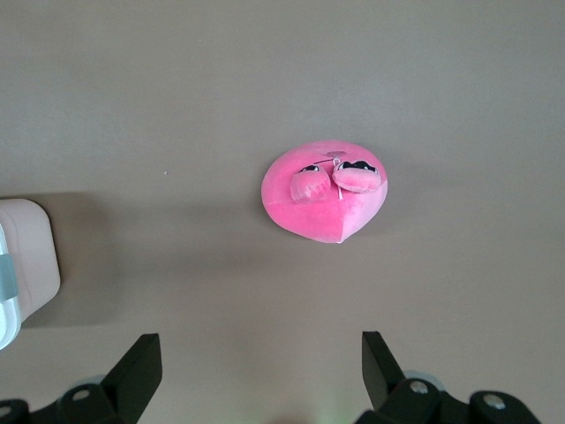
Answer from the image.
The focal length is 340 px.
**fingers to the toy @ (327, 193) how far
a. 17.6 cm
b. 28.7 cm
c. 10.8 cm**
b.

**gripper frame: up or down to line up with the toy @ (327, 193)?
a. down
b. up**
b.

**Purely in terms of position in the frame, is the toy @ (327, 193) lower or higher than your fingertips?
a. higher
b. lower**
a.

